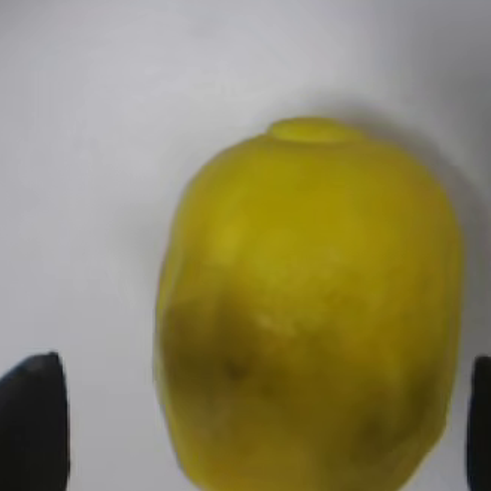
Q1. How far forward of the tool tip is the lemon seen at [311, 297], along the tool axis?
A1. 0.6 centimeters

